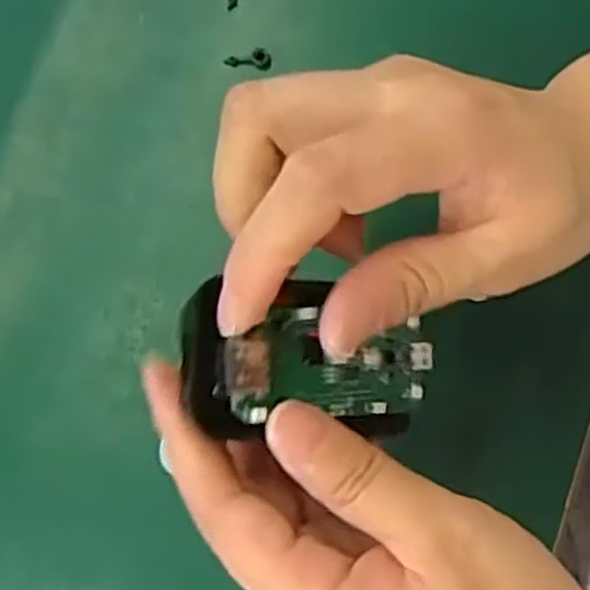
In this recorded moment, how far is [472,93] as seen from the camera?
20.2 centimetres

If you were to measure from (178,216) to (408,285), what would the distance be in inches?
5.48

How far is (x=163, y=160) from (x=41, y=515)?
13.8 centimetres

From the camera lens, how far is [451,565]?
196 mm

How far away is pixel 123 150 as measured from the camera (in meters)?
0.326

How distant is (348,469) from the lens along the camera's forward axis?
211mm

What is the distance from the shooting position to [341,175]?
0.619 ft

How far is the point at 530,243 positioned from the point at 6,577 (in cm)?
22.2

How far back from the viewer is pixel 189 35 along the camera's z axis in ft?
1.084

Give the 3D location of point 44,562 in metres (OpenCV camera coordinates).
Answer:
(-0.087, 0.096, 0.310)

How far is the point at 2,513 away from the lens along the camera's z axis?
31.3cm

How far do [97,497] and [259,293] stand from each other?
148mm

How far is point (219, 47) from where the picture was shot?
32.9 cm

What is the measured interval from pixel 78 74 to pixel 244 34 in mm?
66

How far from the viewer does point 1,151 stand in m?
0.327

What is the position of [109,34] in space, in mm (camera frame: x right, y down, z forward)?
(-70, -102, 333)

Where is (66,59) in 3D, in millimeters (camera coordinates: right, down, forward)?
(-86, -91, 332)
